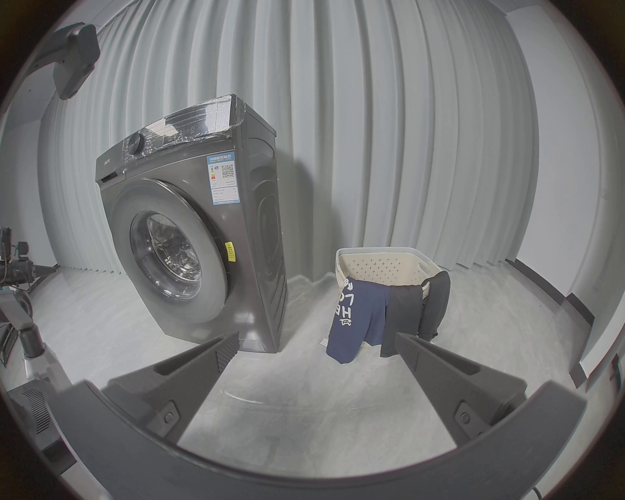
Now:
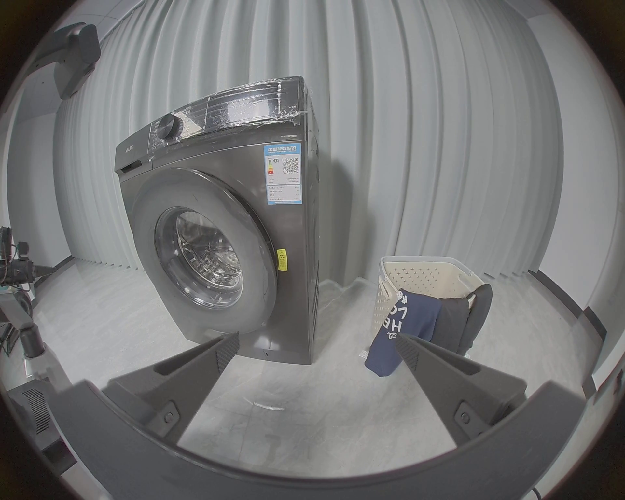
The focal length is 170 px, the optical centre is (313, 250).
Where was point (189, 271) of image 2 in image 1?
[160, 266]
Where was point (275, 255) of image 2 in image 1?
[223, 248]
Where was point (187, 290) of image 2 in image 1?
[157, 283]
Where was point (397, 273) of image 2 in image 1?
[356, 264]
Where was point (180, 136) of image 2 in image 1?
[145, 152]
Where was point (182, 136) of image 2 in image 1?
[146, 151]
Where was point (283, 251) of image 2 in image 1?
[230, 244]
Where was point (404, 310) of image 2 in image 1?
[351, 296]
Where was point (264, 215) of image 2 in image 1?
[212, 213]
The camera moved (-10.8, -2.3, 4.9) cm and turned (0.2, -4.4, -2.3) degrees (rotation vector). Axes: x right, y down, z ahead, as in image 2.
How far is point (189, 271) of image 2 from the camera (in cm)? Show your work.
In image 1: (160, 266)
Lens distortion: too large to triangulate
Depth ≈ 49.9 cm
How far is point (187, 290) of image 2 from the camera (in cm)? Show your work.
In image 1: (157, 283)
Lens distortion: too large to triangulate
Depth ≈ 45.6 cm
